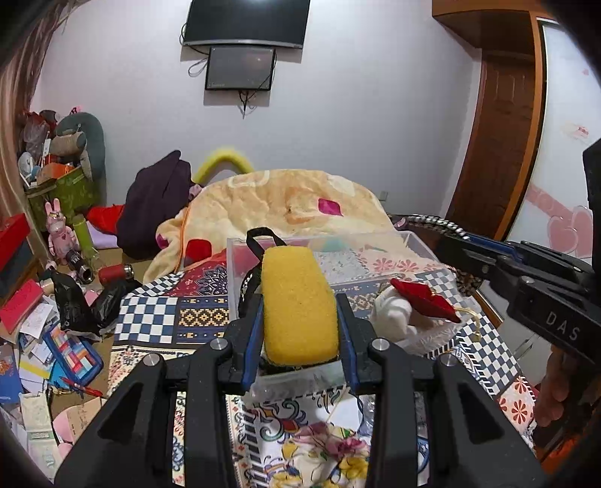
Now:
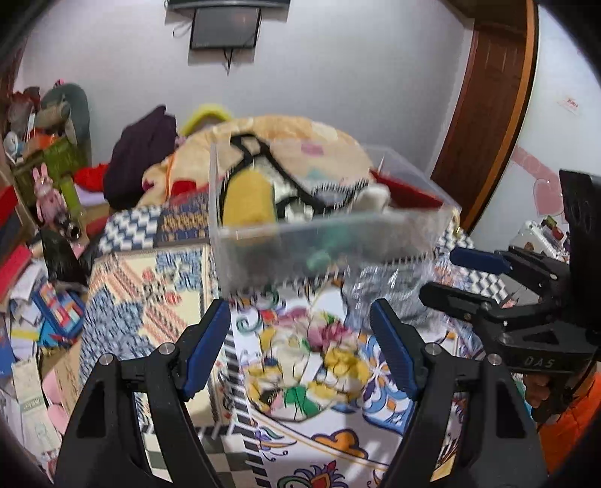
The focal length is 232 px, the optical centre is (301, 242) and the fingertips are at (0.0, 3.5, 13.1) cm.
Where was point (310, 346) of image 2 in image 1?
[327, 456]
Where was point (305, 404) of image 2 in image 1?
out of view
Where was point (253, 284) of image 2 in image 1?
[275, 398]
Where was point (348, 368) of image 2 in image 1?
[359, 471]
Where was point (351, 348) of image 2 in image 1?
[363, 456]
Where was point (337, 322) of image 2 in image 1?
[352, 435]
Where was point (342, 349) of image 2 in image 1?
[355, 457]
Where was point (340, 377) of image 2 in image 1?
[351, 479]
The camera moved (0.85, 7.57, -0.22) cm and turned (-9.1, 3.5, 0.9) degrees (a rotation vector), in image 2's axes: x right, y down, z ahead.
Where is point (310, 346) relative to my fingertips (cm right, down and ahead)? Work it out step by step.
Match in image 1: (327, 456)
Lens distortion: too large to triangulate
Estimated depth ≈ 15.4 cm
Right of the camera ≈ 0.7 cm
Down from the camera ≈ 7.5 cm
Offset = (right, down, depth) − fingertips = (0.7, 7.5, 15.4) − (0.0, 3.5, 13.1) = (0.7, 4.0, 2.3) cm
Between the fingers? no
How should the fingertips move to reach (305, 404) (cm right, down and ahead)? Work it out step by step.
Match in image 1: out of view, so can't triangulate
Estimated depth ≈ 12.3 cm
Right of the camera ≈ 0.3 cm
Down from the camera ≈ 10.5 cm
Offset = (right, down, depth) − fingertips = (0.3, 10.5, 12.3) − (0.0, 3.5, 13.1) = (0.3, 7.0, -0.8) cm
Between the fingers? no
